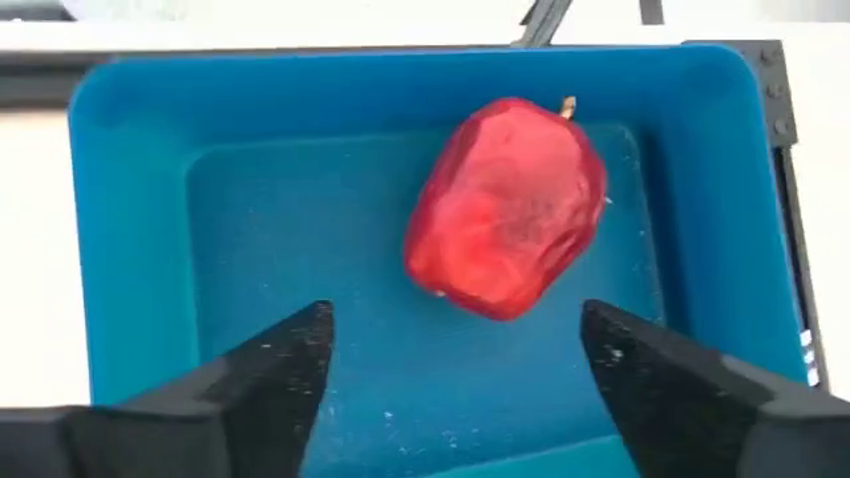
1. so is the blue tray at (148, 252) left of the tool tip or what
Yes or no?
Yes
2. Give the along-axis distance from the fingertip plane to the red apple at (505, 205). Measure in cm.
Roughly 5.7 centimetres
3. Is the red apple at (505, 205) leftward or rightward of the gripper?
Right
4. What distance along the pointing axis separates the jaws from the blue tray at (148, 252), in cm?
Roughly 6.5 centimetres
